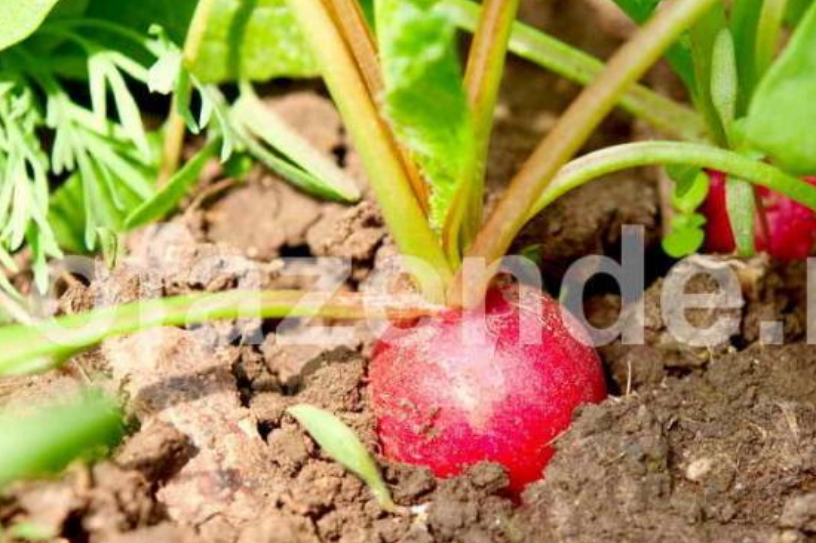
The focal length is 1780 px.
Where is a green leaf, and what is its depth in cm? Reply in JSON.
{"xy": [290, 150], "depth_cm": 27.9}
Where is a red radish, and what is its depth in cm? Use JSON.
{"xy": [484, 386], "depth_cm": 23.8}
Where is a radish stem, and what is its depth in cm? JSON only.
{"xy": [723, 165], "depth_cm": 23.9}
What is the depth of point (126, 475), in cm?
21.9
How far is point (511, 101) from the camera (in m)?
0.31
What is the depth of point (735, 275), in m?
0.27
